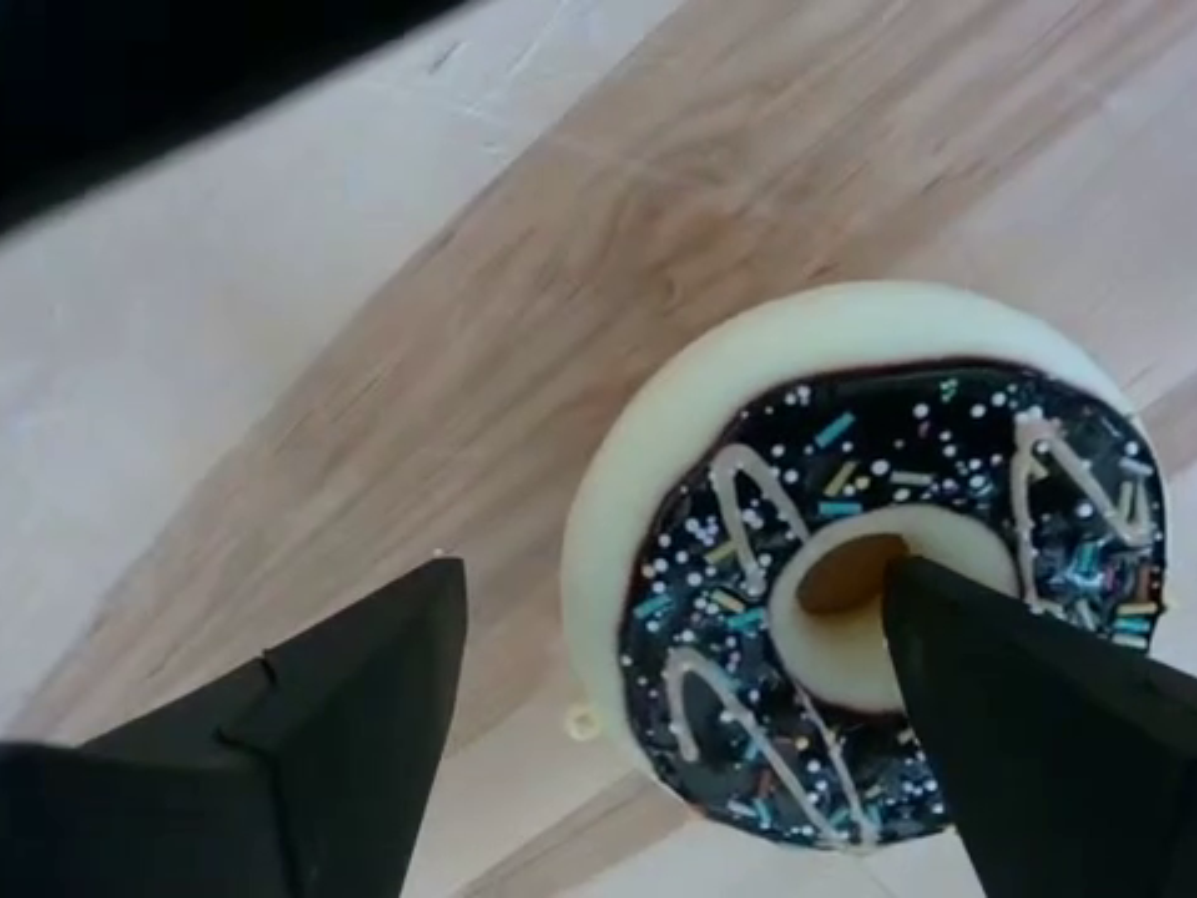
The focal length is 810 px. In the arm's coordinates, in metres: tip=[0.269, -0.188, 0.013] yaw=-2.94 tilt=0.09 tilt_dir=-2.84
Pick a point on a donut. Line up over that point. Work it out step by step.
Donut: pixel (879, 599)
Where the gripper would land: (684, 597)
Gap right in the picture ≈ 0.025 m
Gap up in the picture ≈ 0.000 m
Picture right, in the arm's axes = (cos(yaw), sin(yaw)) = (cos(-2.94), sin(-2.94)) = (-0.980, -0.200)
Picture up, in the arm's axes = (-sin(yaw), cos(yaw)) = (0.200, -0.980)
Move = gap right × picture right + gap up × picture up = 0.025 × (-0.980, -0.200) + 0.000 × (0.200, -0.980) = (-0.025, -0.005) m
Target = tip + move = (0.269, -0.188) + (-0.025, -0.005) = (0.244, -0.193) m
Length of the move = √((-0.025)² + (-0.005)²) = 0.025 m
Lined up to begin with (within 0.02 m)? 0.025 ≥ 0.02, so no
